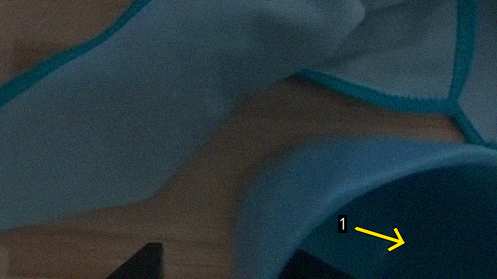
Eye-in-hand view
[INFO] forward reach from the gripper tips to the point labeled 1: 5.6 cm.
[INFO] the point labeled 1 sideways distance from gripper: 7.4 cm right.
